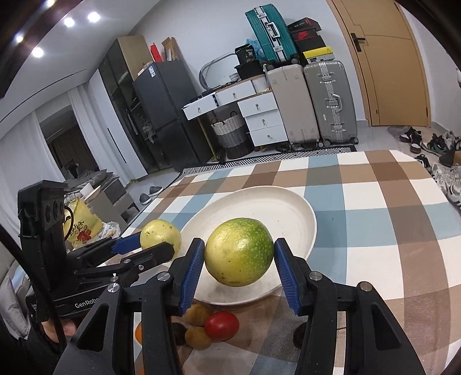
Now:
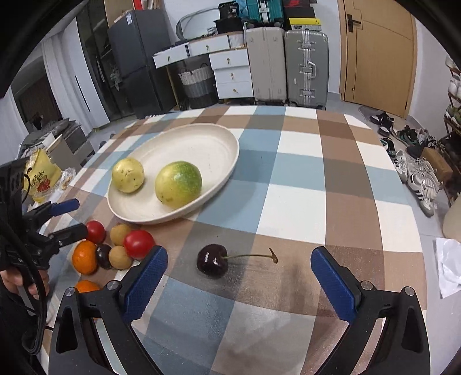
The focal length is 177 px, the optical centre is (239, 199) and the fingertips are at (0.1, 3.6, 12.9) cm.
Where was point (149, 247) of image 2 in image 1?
[235, 329]
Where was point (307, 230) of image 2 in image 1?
[391, 287]
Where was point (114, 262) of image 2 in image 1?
[193, 343]
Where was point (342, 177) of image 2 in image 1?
[407, 224]
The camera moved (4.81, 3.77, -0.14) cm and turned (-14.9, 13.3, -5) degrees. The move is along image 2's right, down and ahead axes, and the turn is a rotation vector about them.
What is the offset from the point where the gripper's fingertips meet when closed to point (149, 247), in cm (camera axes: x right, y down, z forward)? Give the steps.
Same point in image 1: (235, 329)
Lens distortion: too large to triangulate
Depth ~ 17.6 cm
Right of the camera ~ -10.1 cm
Down from the camera ~ 5.3 cm
From the fingertips = (right, down, depth) - fingertips = (-10.1, 5.3, 17.6) - (0.1, 3.6, 12.9) = (-10.2, 1.7, 4.7) cm
Between the fingers? no
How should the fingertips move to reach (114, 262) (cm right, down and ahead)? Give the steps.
Same point in image 1: (193, 343)
Lens distortion: too large to triangulate
Depth ~ 15.8 cm
Right of the camera ~ -14.4 cm
Down from the camera ~ 7.2 cm
From the fingertips = (right, down, depth) - fingertips = (-14.4, 7.2, 15.8) - (0.1, 3.6, 12.9) = (-14.5, 3.6, 2.9) cm
Between the fingers? no
